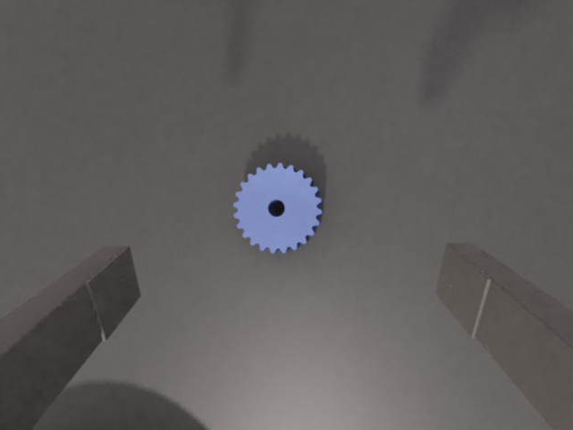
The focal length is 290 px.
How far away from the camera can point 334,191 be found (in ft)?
0.55

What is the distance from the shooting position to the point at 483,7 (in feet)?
0.52

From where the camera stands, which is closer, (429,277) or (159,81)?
(429,277)

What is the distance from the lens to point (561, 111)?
0.15 m

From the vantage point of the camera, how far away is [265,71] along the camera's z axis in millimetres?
176

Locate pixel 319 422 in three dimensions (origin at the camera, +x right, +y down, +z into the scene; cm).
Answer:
(2.0, 12.3, 16.9)

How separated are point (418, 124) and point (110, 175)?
0.20 meters

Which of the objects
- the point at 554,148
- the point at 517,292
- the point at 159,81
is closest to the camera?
the point at 517,292

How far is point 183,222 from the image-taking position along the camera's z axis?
18.4 centimetres

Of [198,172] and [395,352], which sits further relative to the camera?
[198,172]

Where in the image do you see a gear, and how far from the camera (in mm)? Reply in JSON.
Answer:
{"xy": [263, 206], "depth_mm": 157}

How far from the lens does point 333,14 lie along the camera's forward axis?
170 millimetres

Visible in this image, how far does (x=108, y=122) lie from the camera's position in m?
0.19

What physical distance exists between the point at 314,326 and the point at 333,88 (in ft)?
0.47

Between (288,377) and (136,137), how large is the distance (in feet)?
0.59

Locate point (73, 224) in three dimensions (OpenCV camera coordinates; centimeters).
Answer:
(-14.7, 0.6, 19.7)

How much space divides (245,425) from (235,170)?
159 mm

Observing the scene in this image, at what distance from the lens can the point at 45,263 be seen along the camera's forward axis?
0.659ft
